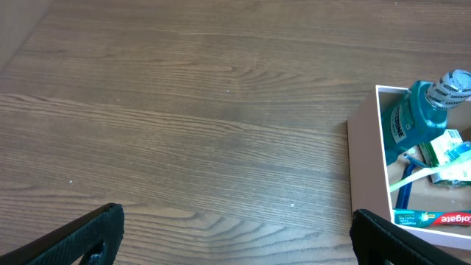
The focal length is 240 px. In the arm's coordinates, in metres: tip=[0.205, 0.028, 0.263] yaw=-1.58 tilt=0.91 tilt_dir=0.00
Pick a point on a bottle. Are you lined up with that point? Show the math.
Bottle: at (414, 118)
Where the gripper would land if lowered straight down: (236, 241)
Gap right in the picture: about 0.211 m
Gap up in the picture: about 0.129 m
Picture right, in the arm's axes = (cos(yaw), sin(yaw)) = (cos(-1.58), sin(-1.58)) = (-0.009, -1.000)
Picture up, in the arm's axes = (-sin(yaw), cos(yaw)) = (1.000, -0.009)
Move = gap right * picture right + gap up * picture up = 0.211 * (-0.009, -1.000) + 0.129 * (1.000, -0.009) = (0.127, -0.212) m
New position = tip + move = (0.205, 0.028) + (0.127, -0.212) = (0.332, -0.184) m
Length of the move = sqrt(0.127^2 + (-0.212)^2) = 0.247 m
Lined up (within 0.02 m)? 0.247 >= 0.02, so no
